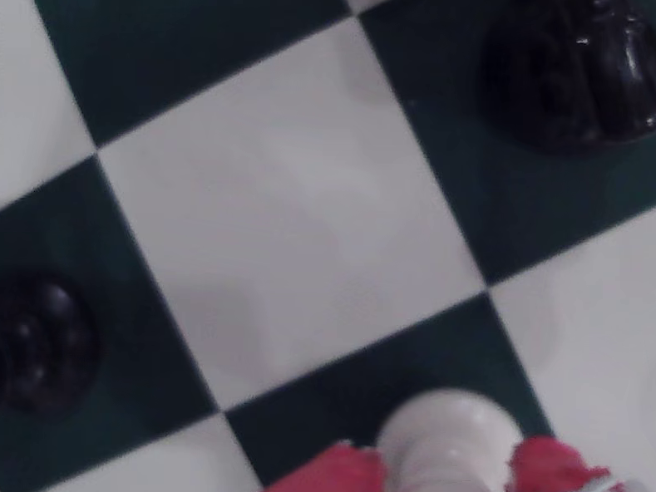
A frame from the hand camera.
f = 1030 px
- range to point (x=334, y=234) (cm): 12.6
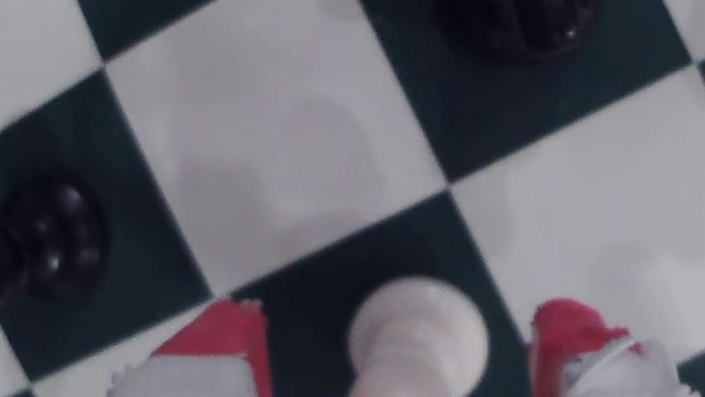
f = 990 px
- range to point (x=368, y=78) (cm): 13.3
